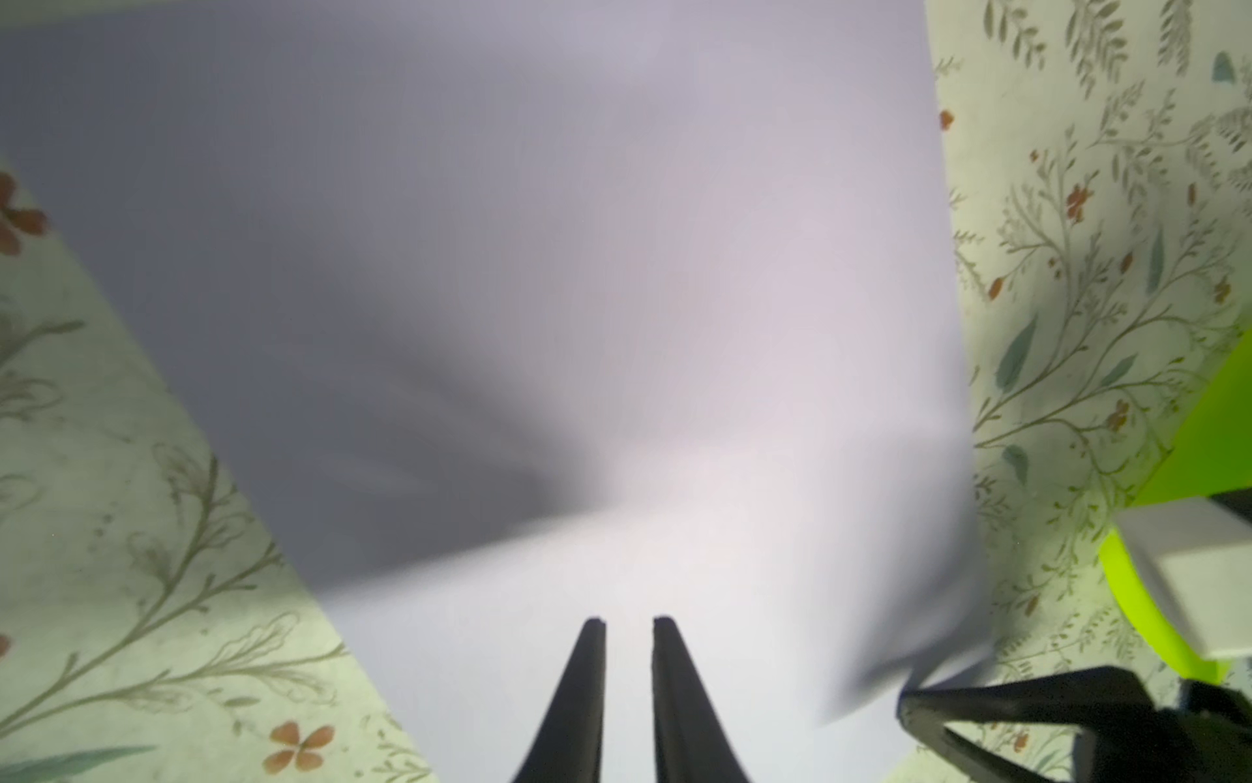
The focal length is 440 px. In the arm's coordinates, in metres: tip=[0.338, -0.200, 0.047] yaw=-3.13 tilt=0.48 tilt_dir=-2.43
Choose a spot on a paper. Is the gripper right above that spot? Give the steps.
Paper: at (510, 265)
Spot straight below the gripper: (583, 562)
Gap right in the picture ≈ -0.017 m
Gap up in the picture ≈ 0.075 m
Picture right, in the arm's axes = (cos(yaw), sin(yaw)) = (cos(-3.13), sin(-3.13)) = (-1.000, -0.012)
Picture up, in the arm's axes = (-sin(yaw), cos(yaw)) = (0.012, -1.000)
Move = gap right × picture right + gap up × picture up = -0.017 × (-1.000, -0.012) + 0.075 × (0.012, -1.000) = (0.018, -0.075) m
Target = tip + move = (0.338, -0.200) + (0.018, -0.075) = (0.356, -0.275) m
Length of the move = √(0.018² + (-0.075)²) = 0.077 m
Lined up (within 0.02 m)? 0.077 ≥ 0.02, so no
